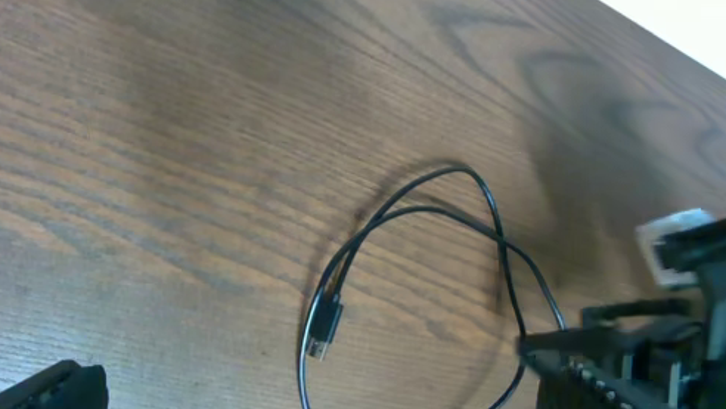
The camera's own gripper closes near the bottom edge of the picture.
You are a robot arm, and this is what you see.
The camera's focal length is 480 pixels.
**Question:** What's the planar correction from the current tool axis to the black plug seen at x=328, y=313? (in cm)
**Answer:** 0.1 centimetres right; 13.1 centimetres down

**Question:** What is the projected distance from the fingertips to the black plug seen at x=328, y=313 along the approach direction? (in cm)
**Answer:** 19.8 centimetres

